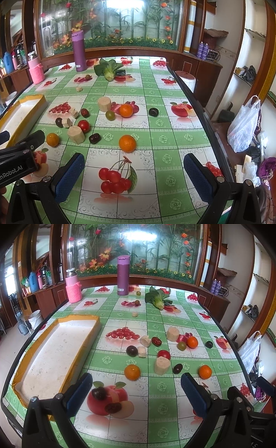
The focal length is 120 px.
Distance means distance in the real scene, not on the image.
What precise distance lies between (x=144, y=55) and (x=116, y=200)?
1.348m

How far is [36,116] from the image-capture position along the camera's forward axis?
0.843 feet

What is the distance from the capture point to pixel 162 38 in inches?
47.54

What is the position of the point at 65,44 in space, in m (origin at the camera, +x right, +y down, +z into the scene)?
(-0.845, -0.837, 1.051)

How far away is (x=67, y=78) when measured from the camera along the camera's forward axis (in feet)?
1.599

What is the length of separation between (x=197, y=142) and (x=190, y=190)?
123 millimetres

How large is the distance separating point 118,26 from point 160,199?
4.861 feet

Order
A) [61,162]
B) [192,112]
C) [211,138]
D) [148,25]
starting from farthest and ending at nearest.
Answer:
[148,25], [192,112], [211,138], [61,162]

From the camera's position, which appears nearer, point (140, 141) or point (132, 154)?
point (132, 154)

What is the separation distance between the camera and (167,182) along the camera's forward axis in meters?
0.184

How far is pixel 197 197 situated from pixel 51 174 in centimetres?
28.8

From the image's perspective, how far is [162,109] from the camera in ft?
1.135

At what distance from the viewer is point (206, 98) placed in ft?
5.052

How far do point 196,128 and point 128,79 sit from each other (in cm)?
32.9

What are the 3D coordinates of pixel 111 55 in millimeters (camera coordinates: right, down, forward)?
(-295, -647, 1204)

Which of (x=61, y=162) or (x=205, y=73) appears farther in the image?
(x=205, y=73)

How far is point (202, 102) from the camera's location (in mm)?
1591

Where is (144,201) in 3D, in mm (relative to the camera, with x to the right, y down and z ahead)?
(13, 146, 155)

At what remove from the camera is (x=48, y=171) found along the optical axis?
0.550ft

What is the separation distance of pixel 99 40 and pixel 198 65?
3.918 ft

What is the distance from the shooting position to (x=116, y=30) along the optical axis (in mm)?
1104

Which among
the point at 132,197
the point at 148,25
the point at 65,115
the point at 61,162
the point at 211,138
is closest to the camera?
the point at 132,197

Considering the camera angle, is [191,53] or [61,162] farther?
[191,53]
